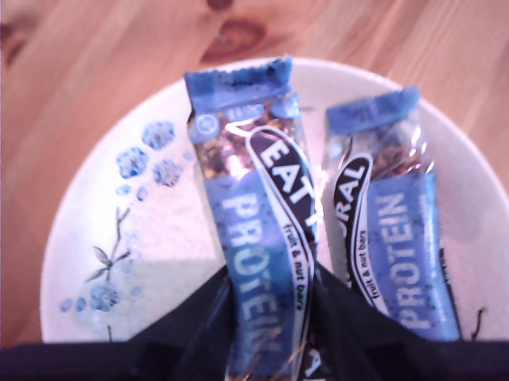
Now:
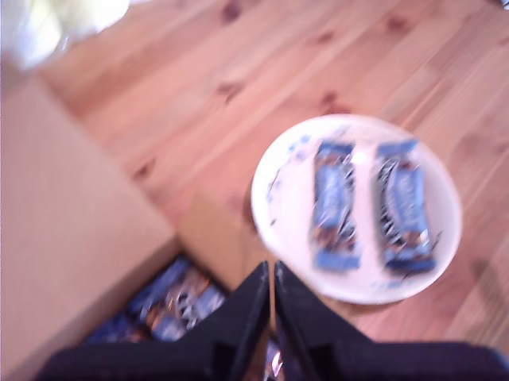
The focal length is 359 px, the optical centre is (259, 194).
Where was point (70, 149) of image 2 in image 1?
out of view
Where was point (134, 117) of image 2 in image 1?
out of view
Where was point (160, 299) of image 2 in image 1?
out of view
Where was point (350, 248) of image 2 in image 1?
out of view
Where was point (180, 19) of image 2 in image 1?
out of view
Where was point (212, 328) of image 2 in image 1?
on the gripper
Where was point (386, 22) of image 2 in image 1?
out of view
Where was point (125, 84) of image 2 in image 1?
out of view
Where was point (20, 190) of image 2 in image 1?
out of view
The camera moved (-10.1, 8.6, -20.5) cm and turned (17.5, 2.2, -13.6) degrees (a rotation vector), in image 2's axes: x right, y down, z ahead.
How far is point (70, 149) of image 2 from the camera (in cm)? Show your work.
Same point in image 1: out of view, so can't triangulate
Depth: about 22.9 cm
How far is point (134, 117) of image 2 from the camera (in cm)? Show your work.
Same point in image 1: out of view, so can't triangulate
Depth: about 39.7 cm
